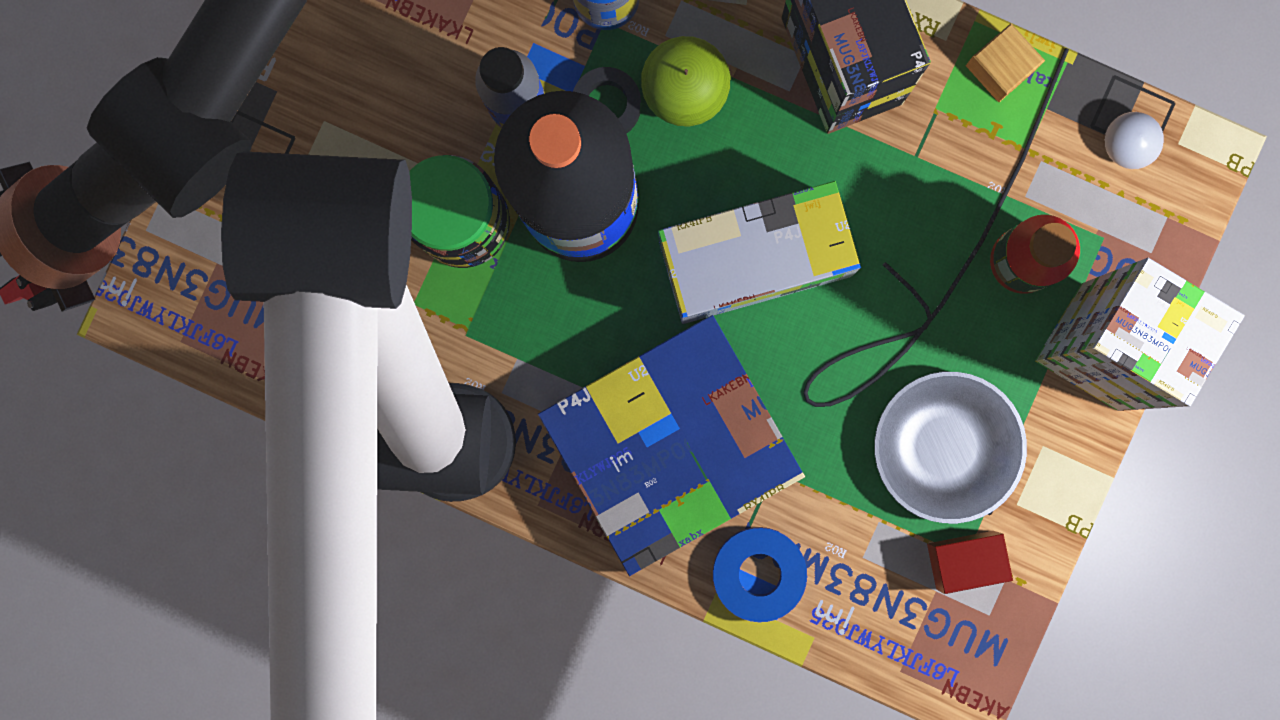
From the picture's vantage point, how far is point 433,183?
1309mm

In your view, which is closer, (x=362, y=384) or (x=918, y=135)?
(x=362, y=384)

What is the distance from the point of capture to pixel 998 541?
136.5 centimetres

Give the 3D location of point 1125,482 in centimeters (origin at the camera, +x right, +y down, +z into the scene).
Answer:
(52.8, 13.3, 202.9)

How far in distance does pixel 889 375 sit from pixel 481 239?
330 mm

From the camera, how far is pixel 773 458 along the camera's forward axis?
53.70 inches

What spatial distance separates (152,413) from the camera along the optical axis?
6.736 ft

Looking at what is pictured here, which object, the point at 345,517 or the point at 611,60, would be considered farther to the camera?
the point at 611,60

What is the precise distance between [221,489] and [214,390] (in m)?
0.647

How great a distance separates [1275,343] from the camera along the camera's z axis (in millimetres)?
2032

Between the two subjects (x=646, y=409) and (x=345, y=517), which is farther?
(x=646, y=409)

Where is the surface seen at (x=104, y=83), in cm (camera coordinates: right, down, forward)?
(-59.4, -30.7, 207.0)

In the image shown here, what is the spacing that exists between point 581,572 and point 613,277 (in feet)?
2.234

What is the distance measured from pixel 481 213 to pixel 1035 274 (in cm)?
39.5

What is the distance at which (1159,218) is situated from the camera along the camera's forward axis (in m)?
1.418

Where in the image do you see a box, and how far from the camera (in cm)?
(758, 252), 134.6 cm

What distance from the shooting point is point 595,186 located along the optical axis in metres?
1.169

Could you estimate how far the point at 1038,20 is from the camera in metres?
2.053
